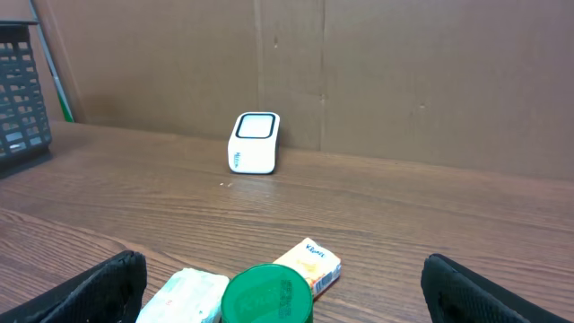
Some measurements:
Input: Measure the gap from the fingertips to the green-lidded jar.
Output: 128mm
